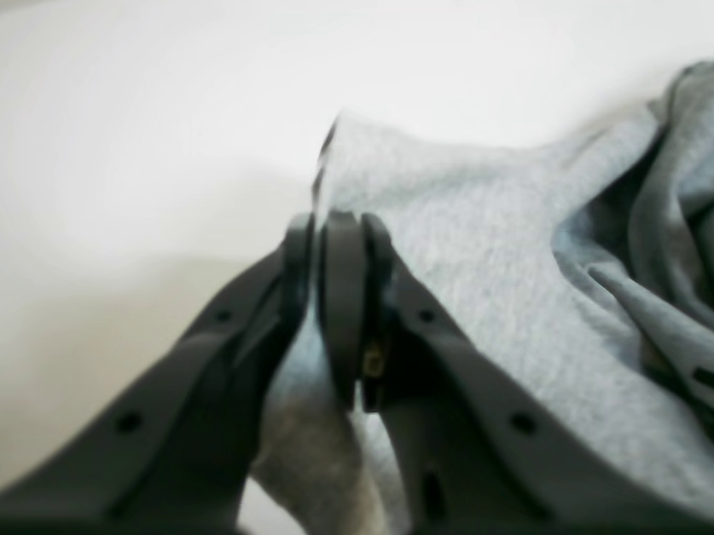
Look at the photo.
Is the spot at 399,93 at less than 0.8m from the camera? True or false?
True
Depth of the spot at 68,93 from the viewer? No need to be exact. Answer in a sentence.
The spot at 68,93 sits 0.39m from the camera.
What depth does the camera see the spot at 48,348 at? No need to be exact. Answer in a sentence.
From the lens, the spot at 48,348 is about 0.27m away.
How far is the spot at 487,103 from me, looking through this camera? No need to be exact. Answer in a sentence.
In camera coordinates, the spot at 487,103 has a depth of 0.32m.
